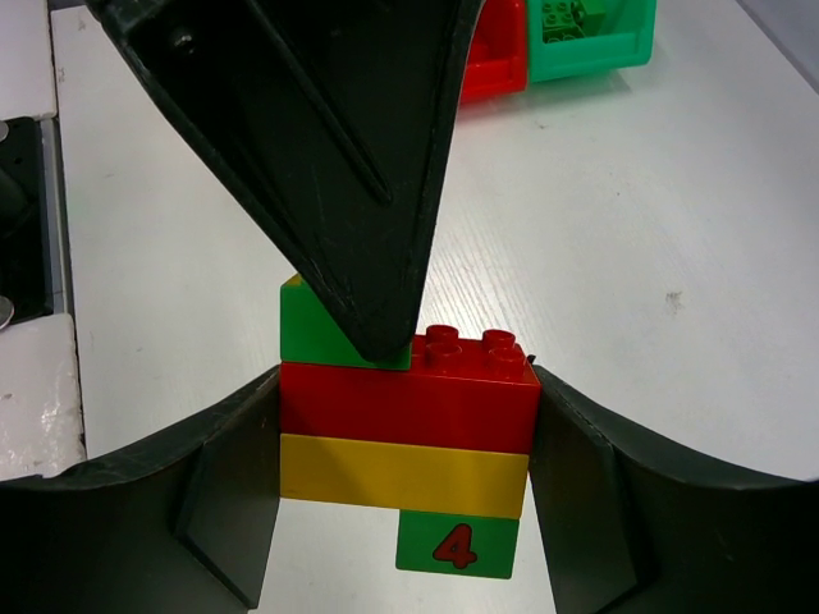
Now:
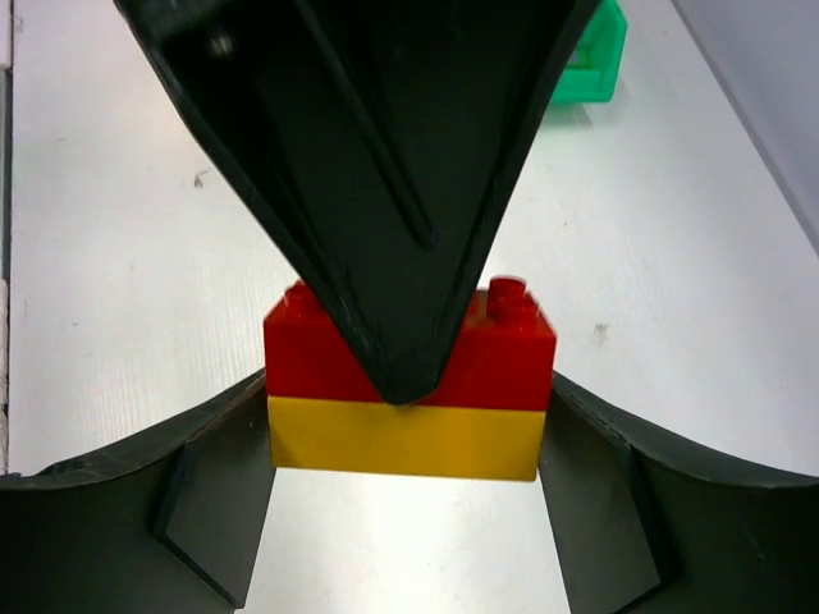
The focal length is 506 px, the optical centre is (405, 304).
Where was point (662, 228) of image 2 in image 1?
[722, 185]
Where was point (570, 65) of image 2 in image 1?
[600, 33]
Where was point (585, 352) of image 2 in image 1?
[659, 322]
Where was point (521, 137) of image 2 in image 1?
moved
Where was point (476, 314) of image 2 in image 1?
moved
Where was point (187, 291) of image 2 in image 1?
[243, 305]
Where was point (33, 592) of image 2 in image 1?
on the gripper
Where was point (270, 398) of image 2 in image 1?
on the gripper
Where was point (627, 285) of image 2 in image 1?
[694, 249]
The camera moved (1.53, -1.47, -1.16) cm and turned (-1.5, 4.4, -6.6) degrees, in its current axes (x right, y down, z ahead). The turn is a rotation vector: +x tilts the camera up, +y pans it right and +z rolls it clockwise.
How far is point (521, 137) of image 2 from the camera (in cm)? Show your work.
In image 1: it moved, so can't triangulate
Estimated depth ≈ 8.2 cm
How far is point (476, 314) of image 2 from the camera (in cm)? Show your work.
In image 1: it moved, so can't triangulate
Estimated depth ≈ 12.0 cm
